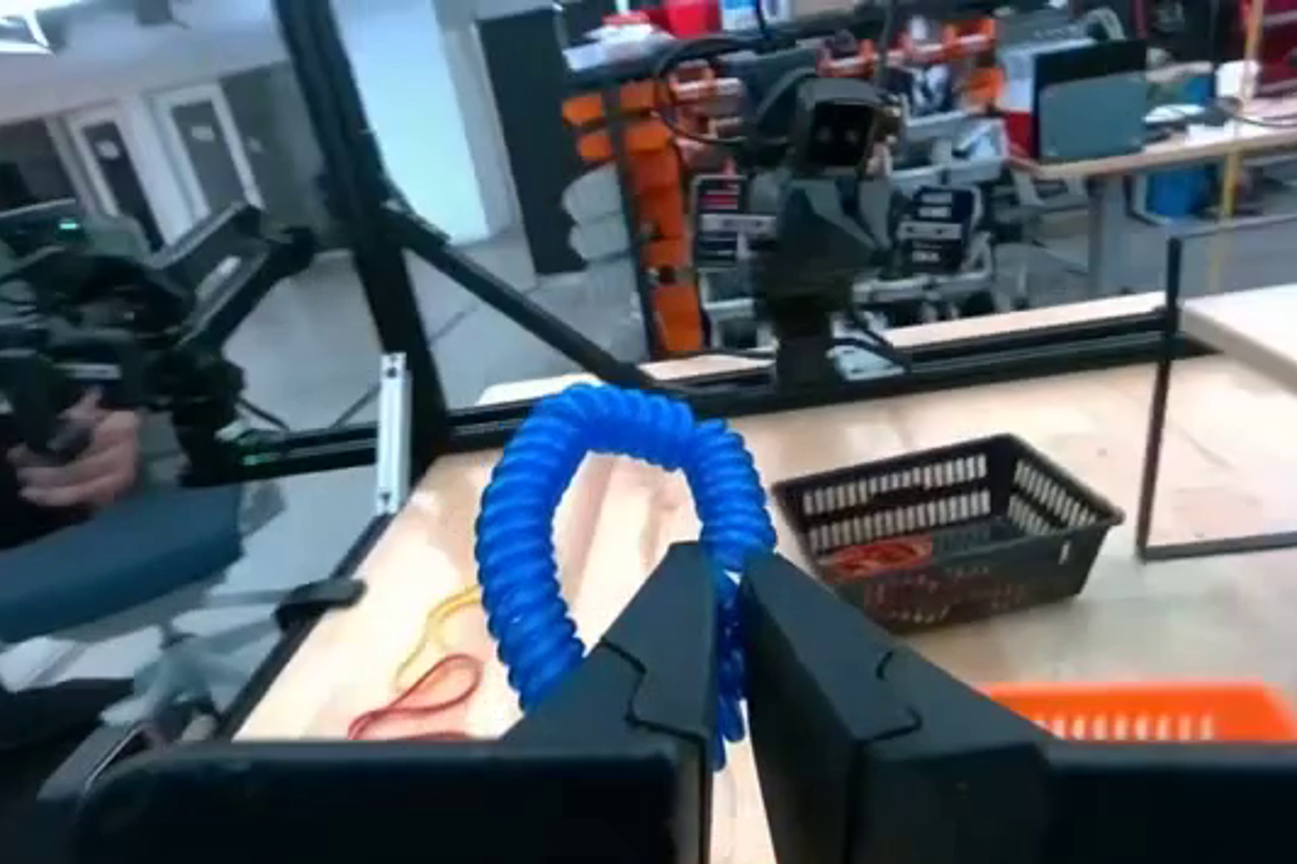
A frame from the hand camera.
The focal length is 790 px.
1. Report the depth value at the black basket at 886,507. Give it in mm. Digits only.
492
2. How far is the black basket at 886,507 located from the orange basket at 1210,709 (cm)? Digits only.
22.4
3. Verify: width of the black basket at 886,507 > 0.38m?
Nope.
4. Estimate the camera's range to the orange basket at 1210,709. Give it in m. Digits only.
0.281
